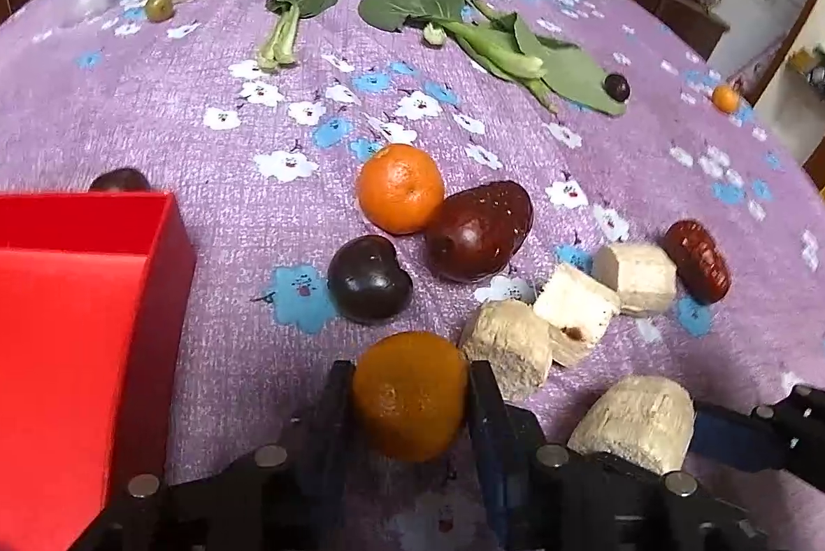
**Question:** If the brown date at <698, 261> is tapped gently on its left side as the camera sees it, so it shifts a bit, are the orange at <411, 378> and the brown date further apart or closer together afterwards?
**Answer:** further apart

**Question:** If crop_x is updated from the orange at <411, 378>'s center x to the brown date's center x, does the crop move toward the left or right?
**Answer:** right

